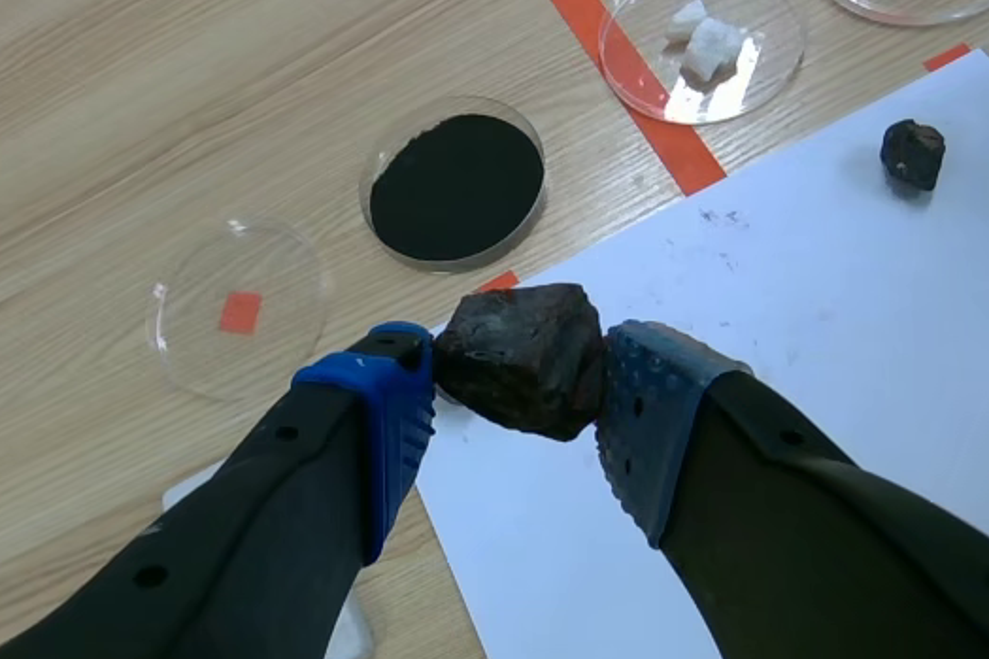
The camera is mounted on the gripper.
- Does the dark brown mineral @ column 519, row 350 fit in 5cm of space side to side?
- Yep.
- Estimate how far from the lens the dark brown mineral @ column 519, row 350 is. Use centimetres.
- Around 13.5cm.
